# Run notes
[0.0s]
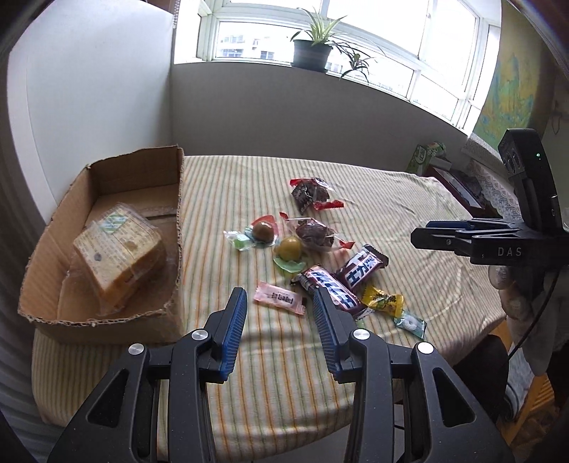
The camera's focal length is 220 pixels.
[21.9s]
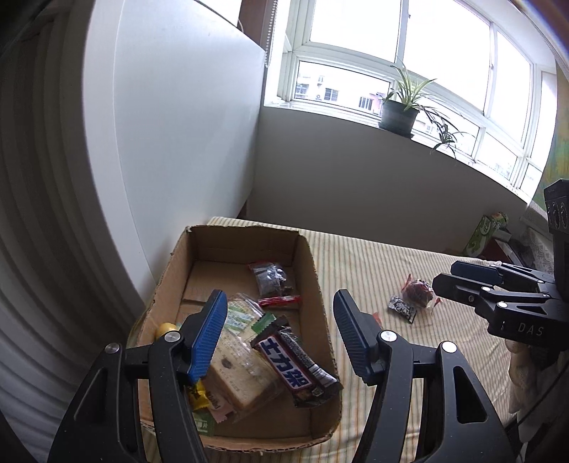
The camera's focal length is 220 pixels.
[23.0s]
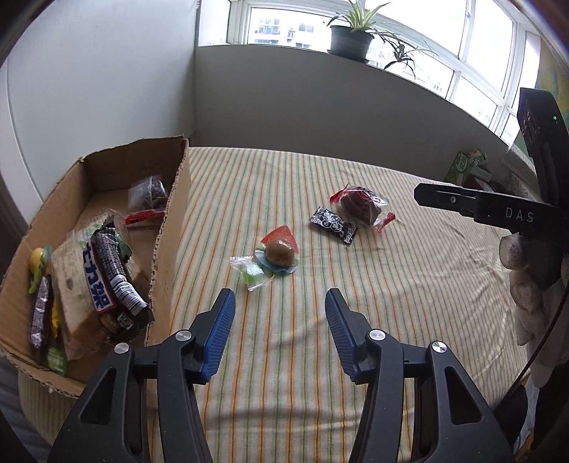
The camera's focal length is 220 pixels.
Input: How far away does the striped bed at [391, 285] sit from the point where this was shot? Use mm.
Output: 191
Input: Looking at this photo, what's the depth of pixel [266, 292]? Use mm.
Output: 173
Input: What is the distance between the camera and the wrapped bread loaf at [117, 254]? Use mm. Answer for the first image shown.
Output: 157
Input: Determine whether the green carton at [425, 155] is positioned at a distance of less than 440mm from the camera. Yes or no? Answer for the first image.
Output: No.
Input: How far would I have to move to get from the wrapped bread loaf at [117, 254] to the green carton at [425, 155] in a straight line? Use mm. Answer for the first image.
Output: 1142
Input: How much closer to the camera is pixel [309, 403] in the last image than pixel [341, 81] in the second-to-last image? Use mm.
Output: 1027
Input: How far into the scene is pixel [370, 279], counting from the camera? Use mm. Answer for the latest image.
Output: 195
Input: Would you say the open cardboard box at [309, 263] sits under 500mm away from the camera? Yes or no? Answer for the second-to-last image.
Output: Yes.
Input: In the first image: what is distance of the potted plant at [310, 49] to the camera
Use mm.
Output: 555
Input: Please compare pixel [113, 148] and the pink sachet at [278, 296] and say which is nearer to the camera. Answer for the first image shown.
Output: pink sachet at [278, 296]
